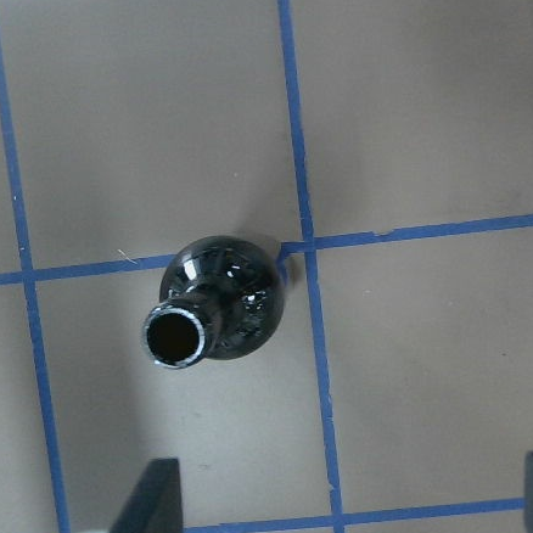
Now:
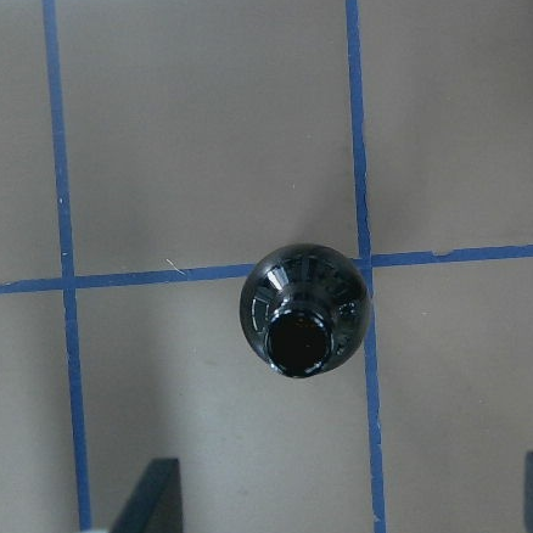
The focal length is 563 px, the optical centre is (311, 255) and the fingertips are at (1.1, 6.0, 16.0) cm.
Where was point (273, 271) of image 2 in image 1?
[190, 262]
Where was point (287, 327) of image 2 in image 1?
[167, 321]
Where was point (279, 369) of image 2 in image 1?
[158, 359]
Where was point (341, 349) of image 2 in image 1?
[255, 334]
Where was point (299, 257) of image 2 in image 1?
[216, 249]
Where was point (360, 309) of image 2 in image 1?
[272, 296]
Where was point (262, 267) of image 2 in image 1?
[181, 257]
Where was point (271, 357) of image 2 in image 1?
[151, 349]
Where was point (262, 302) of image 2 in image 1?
[176, 292]
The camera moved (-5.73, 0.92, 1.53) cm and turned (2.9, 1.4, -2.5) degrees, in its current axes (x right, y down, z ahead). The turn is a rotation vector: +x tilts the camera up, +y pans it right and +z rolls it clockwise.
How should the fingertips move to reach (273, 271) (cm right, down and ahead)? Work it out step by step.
Match in image 1: (190, 262)
Lens distortion: small
With the camera's turn undone = (190, 262) rotated by (-2.9, -1.4, 2.5) degrees = (174, 285)
Parallax in x = 174 - 273 = -99 px
Pixels from centre = 174 - 311 = -137 px
Depth = (focal length * move right - pixels from centre * move ahead) / parallax = (563 * (-5.73) - (-137) * 1.53) / (-99) = (-3225.99 - (-209.61)) / (-99) = -3016.38 / (-99) = 30.5 cm
Right of the camera = (x - centre x) * depth / focal length = (273 - 311) * 30.5 / 563 = -2.1 cm
Down from the camera = (y - centre y) * depth / focal length = (271 - 255) * 30.5 / 563 = 0.9 cm
From the fingertips = (right, down, depth) - fingertips = (-2.1, 0.9, 30.5) - (1.1, 6.0, 16.0) = (-3.2, -5.1, 14.5) cm
Between the fingers? no
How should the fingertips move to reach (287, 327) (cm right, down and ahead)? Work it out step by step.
Match in image 1: (167, 321)
Lens distortion: small
With the camera's turn undone = (167, 321) rotated by (-2.9, -1.4, 2.5) degrees = (148, 344)
Parallax in x = 148 - 287 = -139 px
Pixels from centre = 148 - 311 = -163 px
Depth = (focal length * move right - pixels from centre * move ahead) / parallax = (563 * (-5.73) - (-163) * 1.53) / (-139) = (-3225.99 - (-249.39)) / (-139) = -2976.6 / (-139) = 21.4 cm
Right of the camera = (x - centre x) * depth / focal length = (287 - 311) * 21.4 / 563 = -0.9 cm
Down from the camera = (y - centre y) * depth / focal length = (327 - 255) * 21.4 / 563 = 2.7 cm
From the fingertips = (right, down, depth) - fingertips = (-0.9, 2.7, 21.4) - (1.1, 6.0, 16.0) = (-2.0, -3.3, 5.4) cm
Between the fingers? no
